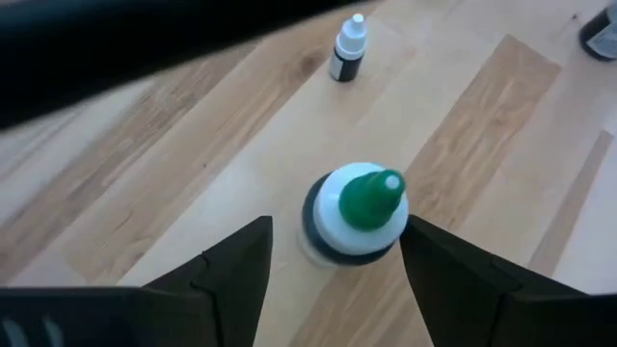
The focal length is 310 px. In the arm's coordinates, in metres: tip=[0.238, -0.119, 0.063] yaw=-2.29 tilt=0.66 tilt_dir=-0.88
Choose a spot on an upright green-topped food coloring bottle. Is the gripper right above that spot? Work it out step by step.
Upright green-topped food coloring bottle: at (359, 214)
Going straight down, the gripper lands at: (339, 231)
Gap right in the image ~ 0.000 m
Gap up in the image ~ 0.001 m
Image right, in the arm's axes = (cos(yaw), sin(yaw)) = (cos(-2.29), sin(-2.29)) = (-0.659, -0.752)
Image up, in the arm's axes = (-sin(yaw), cos(yaw)) = (0.752, -0.659)
Move = gap right * image right + gap up * image up = 0.000 * (-0.659, -0.752) + 0.001 * (0.752, -0.659) = (0.001, -0.001) m
Goal = tip + move = (0.238, -0.119) + (0.001, -0.001) = (0.239, -0.120) m
Distance to move = sqrt(0.001**2 + (-0.001)**2) = 0.001 m
Lined up (within 0.02 m)? 0.001 < 0.02, so yes
